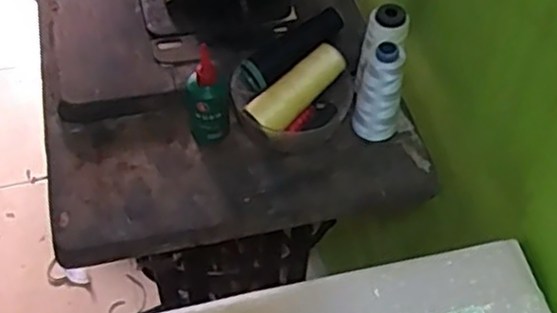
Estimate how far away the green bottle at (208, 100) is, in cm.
71.6
